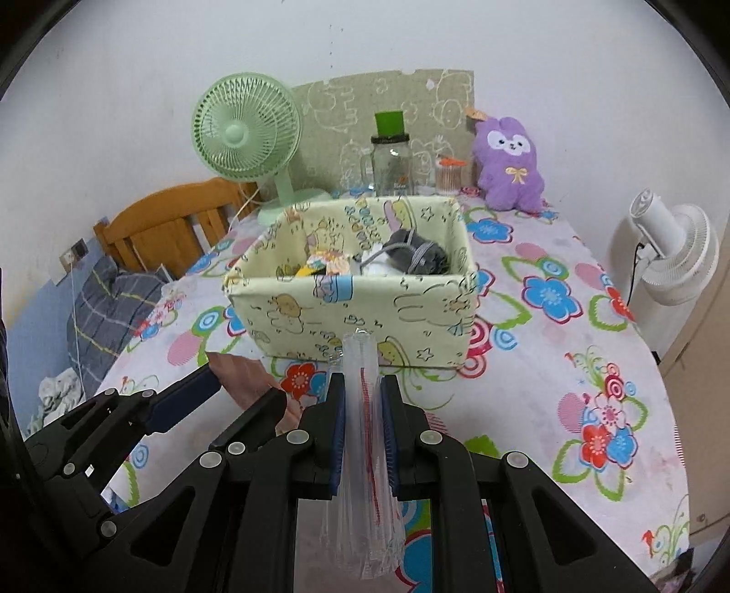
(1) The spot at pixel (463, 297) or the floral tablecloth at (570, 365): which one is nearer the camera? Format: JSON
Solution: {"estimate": "spot at pixel (463, 297)"}
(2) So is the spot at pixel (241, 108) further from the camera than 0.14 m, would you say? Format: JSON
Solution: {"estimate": true}
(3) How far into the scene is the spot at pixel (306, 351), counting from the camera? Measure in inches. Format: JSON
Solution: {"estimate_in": 9.7}
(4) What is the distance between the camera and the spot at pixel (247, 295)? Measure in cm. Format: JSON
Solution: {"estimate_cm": 20.3}
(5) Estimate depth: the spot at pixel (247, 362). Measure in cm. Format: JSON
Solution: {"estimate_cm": 13.8}
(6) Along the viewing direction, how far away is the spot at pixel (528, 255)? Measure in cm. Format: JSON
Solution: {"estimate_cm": 34.3}
